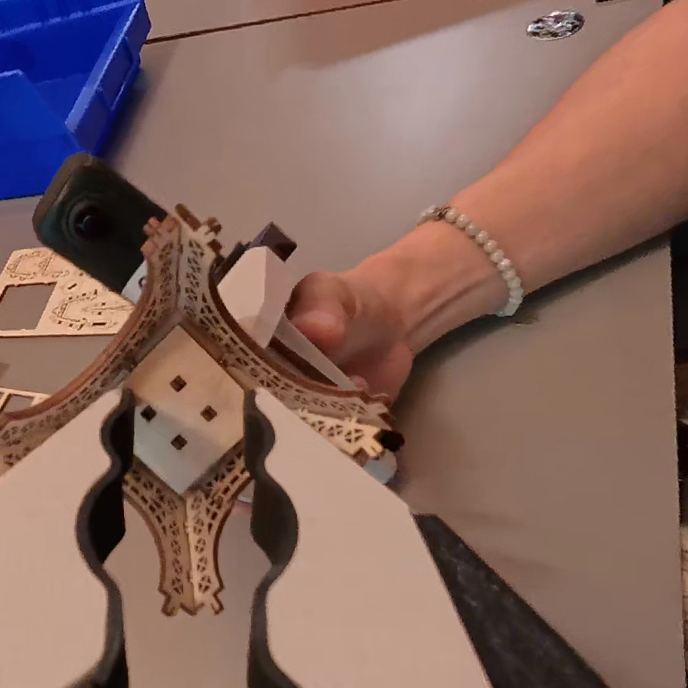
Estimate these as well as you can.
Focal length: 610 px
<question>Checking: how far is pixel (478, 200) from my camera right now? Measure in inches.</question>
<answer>13.7 inches</answer>
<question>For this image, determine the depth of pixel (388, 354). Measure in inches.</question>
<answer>12.1 inches</answer>
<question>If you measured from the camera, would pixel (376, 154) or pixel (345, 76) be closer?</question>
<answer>Pixel (376, 154)</answer>
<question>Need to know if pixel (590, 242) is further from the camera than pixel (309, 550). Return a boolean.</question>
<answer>True</answer>
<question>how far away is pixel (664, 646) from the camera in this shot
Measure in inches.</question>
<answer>9.8 inches</answer>
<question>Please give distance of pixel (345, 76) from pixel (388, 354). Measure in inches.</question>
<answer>12.8 inches</answer>
